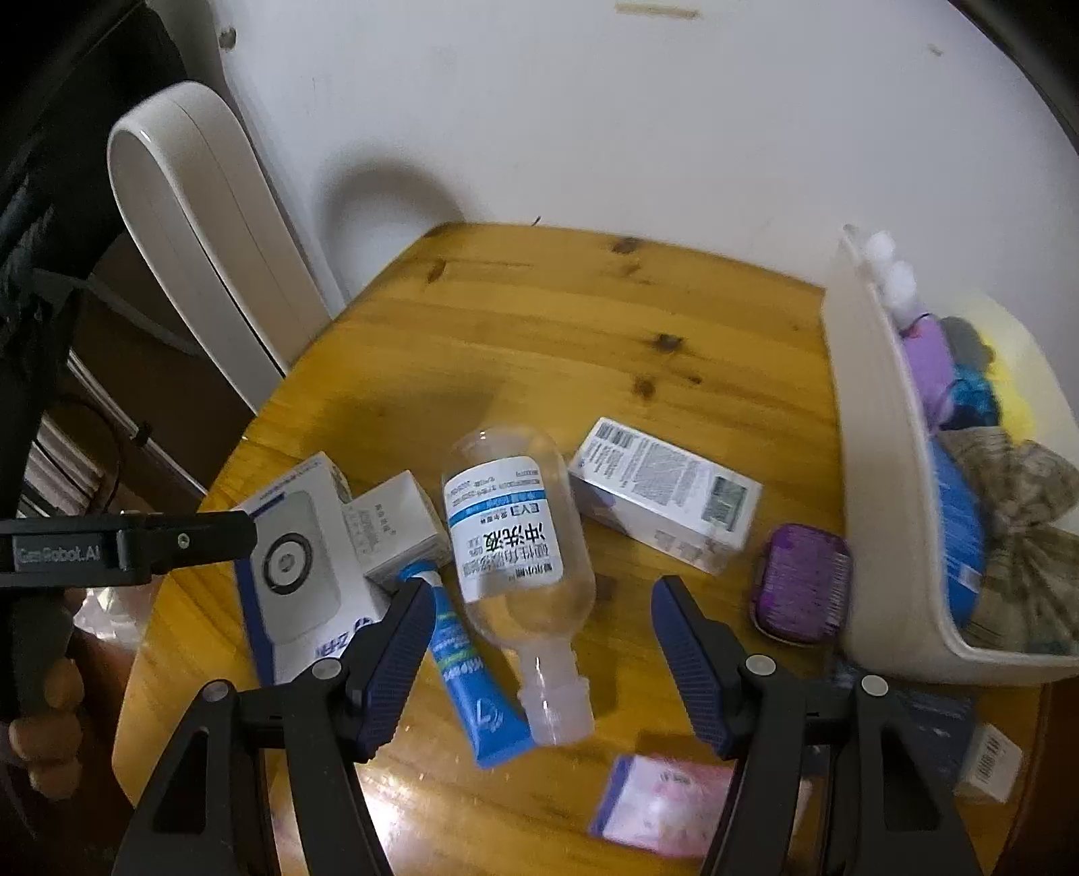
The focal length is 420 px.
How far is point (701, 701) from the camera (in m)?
0.075
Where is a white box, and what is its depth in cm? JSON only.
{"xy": [646, 488], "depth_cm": 17.8}
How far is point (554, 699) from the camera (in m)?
0.135
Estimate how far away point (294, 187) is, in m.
0.392
